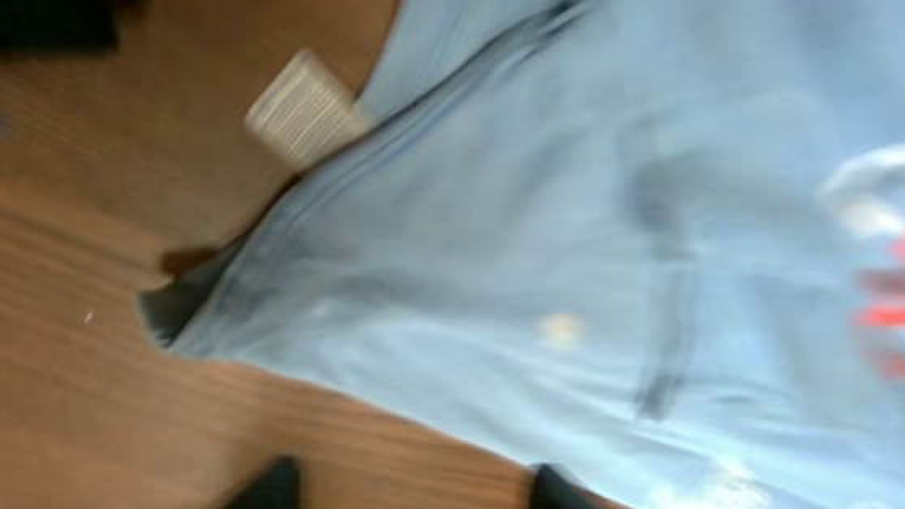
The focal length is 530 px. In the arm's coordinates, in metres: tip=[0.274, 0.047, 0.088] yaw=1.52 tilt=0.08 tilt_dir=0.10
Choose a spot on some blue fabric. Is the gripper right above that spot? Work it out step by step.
Blue fabric: at (555, 271)
Spot straight below the gripper: (412, 246)
Error right in the image ~ 0.049 m
Error up in the image ~ -0.008 m
Image right, in the arm's axes = (cos(yaw), sin(yaw)) = (cos(1.52), sin(1.52)) = (0.051, 0.999)
Image up, in the arm's axes = (-sin(yaw), cos(yaw)) = (-0.999, 0.051)
Move = error right * image right + error up * image up = 0.049 * (0.051, 0.999) + (-0.008) * (-0.999, 0.051) = (0.010, 0.049) m
New position = tip + move = (0.274, 0.047) + (0.010, 0.049) = (0.284, 0.096) m
Length of the move = sqrt(0.010**2 + 0.049**2) = 0.050 m
Lined up (within 0.02 m)? 0.050 >= 0.02, so no
